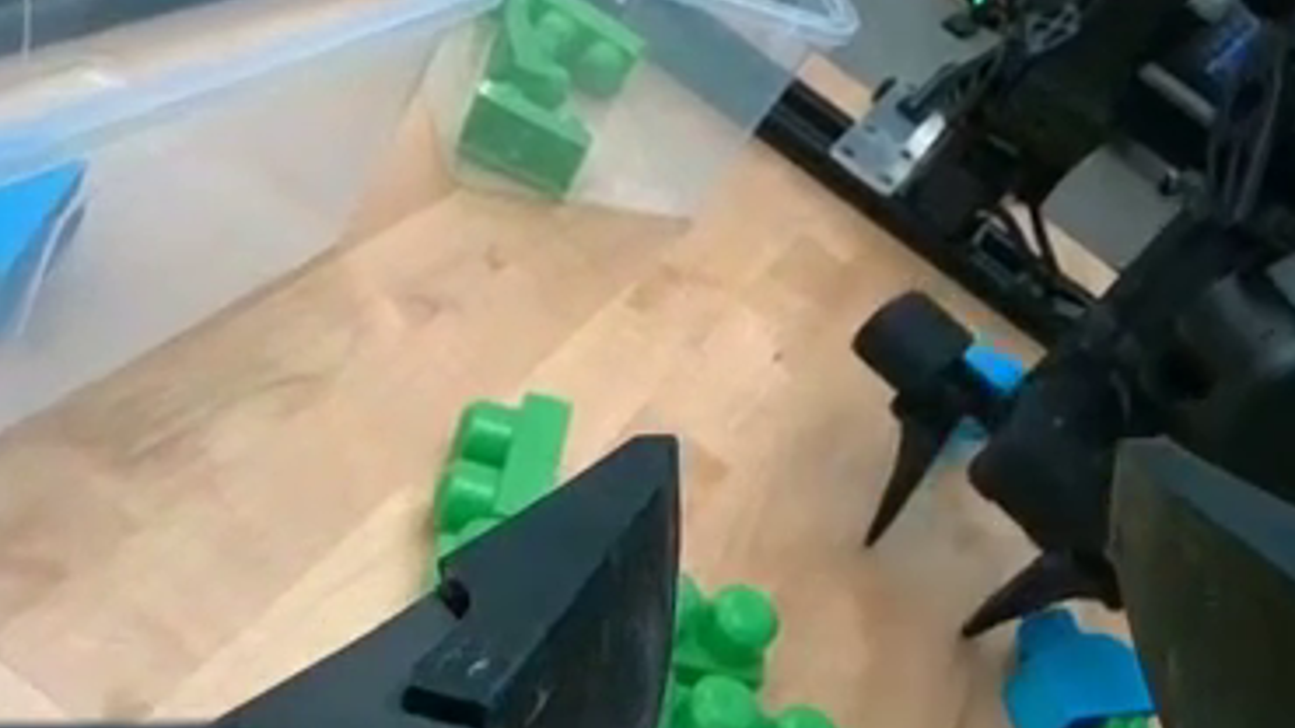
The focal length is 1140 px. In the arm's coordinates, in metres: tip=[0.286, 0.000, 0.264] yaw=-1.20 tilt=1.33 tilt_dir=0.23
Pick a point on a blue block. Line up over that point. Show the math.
Blue block: pixel (1076, 670)
Going straight down, the gripper lands: below the picture
Error right in the picture ≈ 0.272 m
Error up in the picture ≈ 0.229 m
Picture right, in the arm's axes = (cos(yaw), sin(yaw)) = (cos(-1.20), sin(-1.20)) = (0.362, -0.932)
Picture up, in the arm's axes = (-sin(yaw), cos(yaw)) = (0.932, 0.362)
Move = error right × picture right + error up × picture up = 0.272 × (0.362, -0.932) + 0.229 × (0.932, 0.362) = (0.312, -0.171) m
Goal = tip + move = (0.286, 0.000) + (0.312, -0.171) = (0.598, -0.171) m
Distance to move = √(0.312² + (-0.171)²) = 0.356 m
Lined up before the move (within 0.02 m)? 0.356 ≥ 0.02, so no
